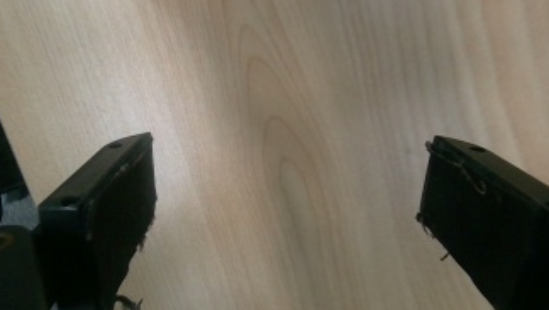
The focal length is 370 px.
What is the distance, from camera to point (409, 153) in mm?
189

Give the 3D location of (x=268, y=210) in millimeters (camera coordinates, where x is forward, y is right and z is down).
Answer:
(188, -3, 28)

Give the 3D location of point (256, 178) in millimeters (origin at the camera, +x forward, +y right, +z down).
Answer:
(185, -9, 12)

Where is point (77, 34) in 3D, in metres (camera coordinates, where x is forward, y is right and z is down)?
(0.165, -0.093, -0.057)

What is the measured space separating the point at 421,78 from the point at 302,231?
0.314 feet

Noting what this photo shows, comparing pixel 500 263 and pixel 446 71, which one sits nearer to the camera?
pixel 500 263

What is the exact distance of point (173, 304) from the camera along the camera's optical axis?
0.193 meters

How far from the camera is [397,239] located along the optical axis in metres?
0.197

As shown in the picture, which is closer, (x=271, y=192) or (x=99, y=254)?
(x=99, y=254)

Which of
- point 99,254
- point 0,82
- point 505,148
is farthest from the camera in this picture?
point 505,148

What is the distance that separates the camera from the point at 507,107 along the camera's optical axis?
18.9 cm

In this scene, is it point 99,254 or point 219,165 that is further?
point 219,165

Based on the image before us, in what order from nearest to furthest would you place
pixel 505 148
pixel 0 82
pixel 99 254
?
pixel 99 254 < pixel 0 82 < pixel 505 148

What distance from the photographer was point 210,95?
17.6 cm

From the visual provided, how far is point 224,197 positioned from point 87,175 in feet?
0.373

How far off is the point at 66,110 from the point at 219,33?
83mm

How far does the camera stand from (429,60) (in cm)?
18.1

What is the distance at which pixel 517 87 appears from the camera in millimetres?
187

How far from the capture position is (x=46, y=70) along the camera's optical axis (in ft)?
0.546

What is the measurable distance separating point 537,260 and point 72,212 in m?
0.084

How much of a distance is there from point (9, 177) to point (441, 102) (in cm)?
35.5

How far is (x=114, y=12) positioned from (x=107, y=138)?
0.060m

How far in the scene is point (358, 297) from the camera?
0.201 metres
